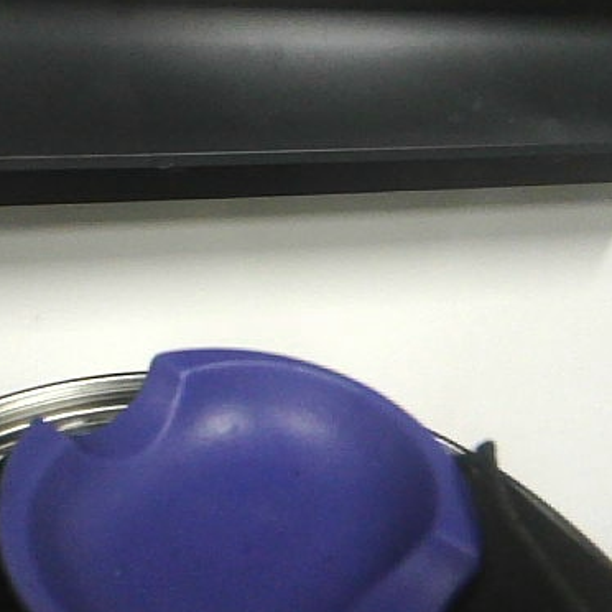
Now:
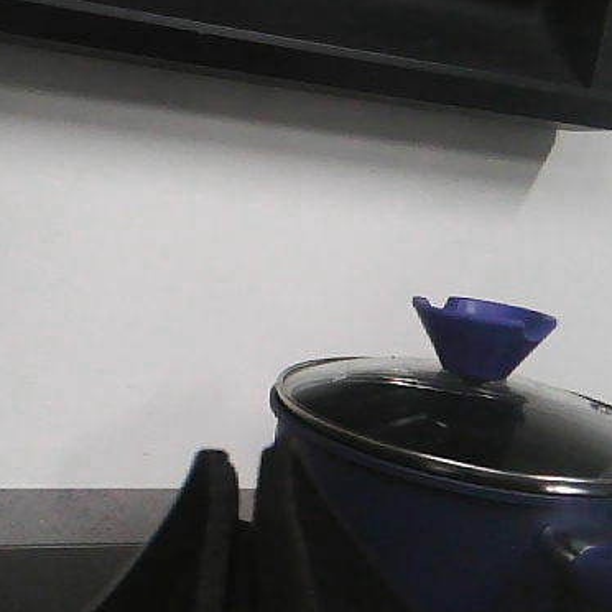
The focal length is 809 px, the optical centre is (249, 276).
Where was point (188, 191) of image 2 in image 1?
[177, 319]
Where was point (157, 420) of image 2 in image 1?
hidden
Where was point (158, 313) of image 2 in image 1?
hidden
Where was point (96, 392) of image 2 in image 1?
hidden
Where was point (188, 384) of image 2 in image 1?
hidden
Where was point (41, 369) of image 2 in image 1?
hidden
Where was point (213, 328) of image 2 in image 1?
hidden
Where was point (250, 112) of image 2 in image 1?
[246, 211]
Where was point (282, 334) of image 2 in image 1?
hidden
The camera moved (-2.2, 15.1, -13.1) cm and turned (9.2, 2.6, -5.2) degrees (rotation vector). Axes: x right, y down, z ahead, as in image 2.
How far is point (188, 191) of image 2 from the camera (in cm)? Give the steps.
Same point in image 1: (177, 319)
Lens distortion: small
Without the rotation = (177, 319) rotated by (-9.2, -2.6, 5.2) degrees = (128, 443)
Disparity in y = 443 − 191 = 252 px
Pixels from centre = 443 − 276 = 167 px
Depth = (focal length × move down − pixels from centre × move ahead) ÷ disparity = (809 × 15.1 − 167 × (-13.1)) ÷ 252 = (12215.9 − (-2187.7)) ÷ 252 = 14403.6 ÷ 252 = 57.2 cm
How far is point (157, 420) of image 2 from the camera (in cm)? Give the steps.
Same point in image 1: hidden, so can't triangulate
Estimated depth ≈ 59.2 cm
